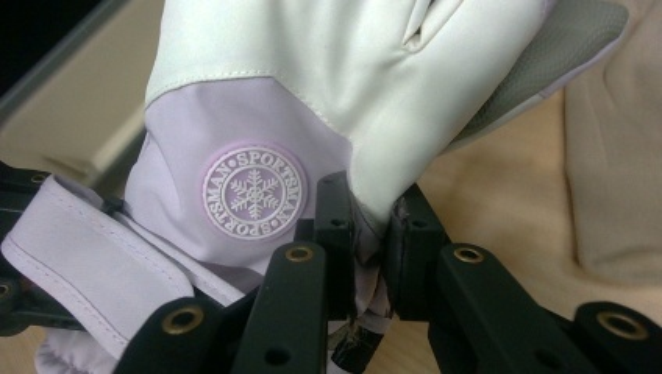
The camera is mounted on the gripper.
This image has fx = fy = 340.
viewer distance to the surface at column 169, row 194 - 9.0 centimeters.
viewer distance to the surface at column 281, row 106 - 8.8 centimeters.
viewer distance to the surface at column 270, row 106 - 8.7 centimeters.
viewer distance to the surface at column 60, row 130 - 32.6 centimeters.
viewer distance to the surface at column 174, row 44 - 8.6 centimeters.
viewer distance to the surface at column 206, row 231 - 9.0 centimeters.
viewer distance to the surface at column 50, row 232 - 8.7 centimeters.
